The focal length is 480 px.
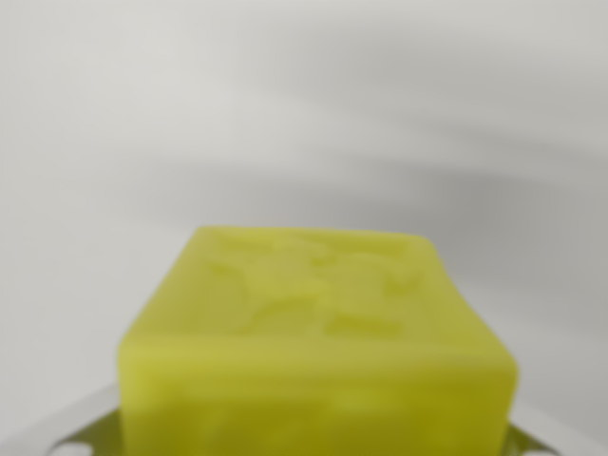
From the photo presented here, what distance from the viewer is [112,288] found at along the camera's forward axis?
0.298 m

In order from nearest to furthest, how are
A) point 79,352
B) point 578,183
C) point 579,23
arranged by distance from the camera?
point 579,23 < point 578,183 < point 79,352

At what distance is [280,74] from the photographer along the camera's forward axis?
0.255 m

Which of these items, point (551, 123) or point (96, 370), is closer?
point (551, 123)

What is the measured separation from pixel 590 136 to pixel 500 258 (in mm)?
81

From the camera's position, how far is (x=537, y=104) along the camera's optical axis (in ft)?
0.839

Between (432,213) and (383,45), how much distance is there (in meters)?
0.095

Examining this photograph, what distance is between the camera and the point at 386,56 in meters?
0.251

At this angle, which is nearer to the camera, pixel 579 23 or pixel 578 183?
pixel 579 23

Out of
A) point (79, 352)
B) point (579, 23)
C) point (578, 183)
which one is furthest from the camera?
point (79, 352)

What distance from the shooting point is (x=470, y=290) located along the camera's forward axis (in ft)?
0.938

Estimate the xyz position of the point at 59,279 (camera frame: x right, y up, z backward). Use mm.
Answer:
(-155, -31, -299)

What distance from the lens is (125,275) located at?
0.969ft

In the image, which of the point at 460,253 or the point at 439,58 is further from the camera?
the point at 460,253

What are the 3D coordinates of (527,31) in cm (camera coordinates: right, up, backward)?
(11.0, 10.0, -24.5)

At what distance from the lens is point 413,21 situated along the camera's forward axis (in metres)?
0.245

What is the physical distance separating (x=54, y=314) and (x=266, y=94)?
0.193 meters

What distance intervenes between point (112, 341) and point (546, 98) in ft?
0.960

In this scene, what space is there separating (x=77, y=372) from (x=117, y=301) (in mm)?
61

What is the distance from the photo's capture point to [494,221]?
0.901 feet

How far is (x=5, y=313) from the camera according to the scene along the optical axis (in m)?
0.308

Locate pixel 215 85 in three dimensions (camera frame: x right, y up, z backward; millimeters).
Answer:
(-51, 77, -258)

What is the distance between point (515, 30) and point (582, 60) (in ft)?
0.127
